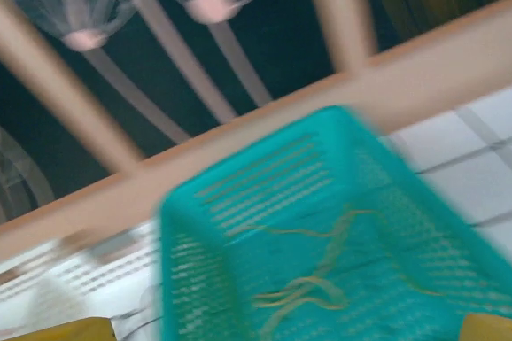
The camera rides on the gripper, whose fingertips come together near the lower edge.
**Question:** Sideways move to line up with the teal basket at [253, 158], please. Measure in cm.
**Answer:** 3.4 left

**Question:** How far does the hand have to reach forward to get level with the teal basket at [253, 158] in cm?
**Answer:** 34.5

